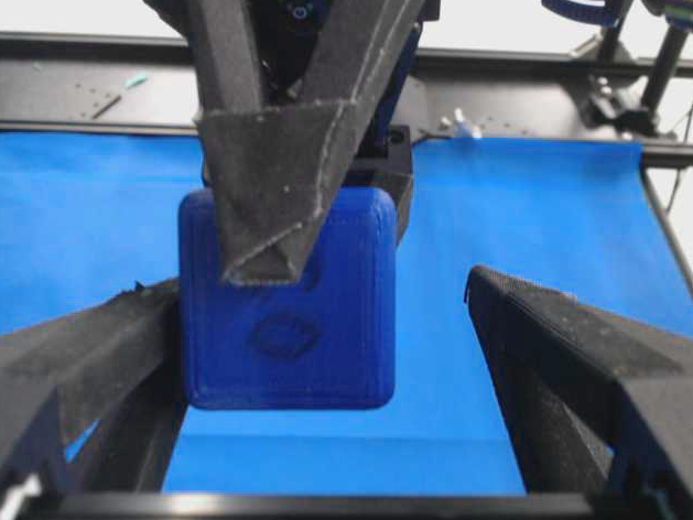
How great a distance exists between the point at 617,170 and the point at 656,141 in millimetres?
66

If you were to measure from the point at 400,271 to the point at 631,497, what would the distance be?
1.631 feet

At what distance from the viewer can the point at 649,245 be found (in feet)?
2.037

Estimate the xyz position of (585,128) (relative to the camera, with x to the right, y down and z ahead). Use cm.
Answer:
(25.2, -13.9, 74.1)

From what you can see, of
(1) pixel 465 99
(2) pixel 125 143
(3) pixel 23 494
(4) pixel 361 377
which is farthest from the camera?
(1) pixel 465 99

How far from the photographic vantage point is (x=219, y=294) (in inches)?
4.75

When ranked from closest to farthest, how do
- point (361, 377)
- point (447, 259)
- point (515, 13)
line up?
1. point (361, 377)
2. point (447, 259)
3. point (515, 13)

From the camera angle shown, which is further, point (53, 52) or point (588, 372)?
point (53, 52)

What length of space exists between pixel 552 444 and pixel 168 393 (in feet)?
0.242

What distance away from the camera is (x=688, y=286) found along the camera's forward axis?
590 millimetres

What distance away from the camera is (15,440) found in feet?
0.292

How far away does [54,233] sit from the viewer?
59.1 cm

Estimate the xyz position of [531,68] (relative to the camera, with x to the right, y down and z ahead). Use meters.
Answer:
(0.212, -0.219, 0.804)

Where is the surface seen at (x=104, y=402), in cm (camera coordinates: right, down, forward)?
(-3.6, 2.1, 10.3)

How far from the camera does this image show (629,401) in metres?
0.090

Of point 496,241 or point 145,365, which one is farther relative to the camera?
point 496,241

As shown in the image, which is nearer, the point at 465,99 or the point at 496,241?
the point at 496,241

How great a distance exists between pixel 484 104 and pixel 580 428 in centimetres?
66.8

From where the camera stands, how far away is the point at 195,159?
66.3cm

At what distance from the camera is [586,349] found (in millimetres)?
105

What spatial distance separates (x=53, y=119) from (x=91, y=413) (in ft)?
2.148

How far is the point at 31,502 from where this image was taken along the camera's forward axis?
8.5 centimetres

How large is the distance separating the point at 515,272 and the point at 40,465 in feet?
1.748
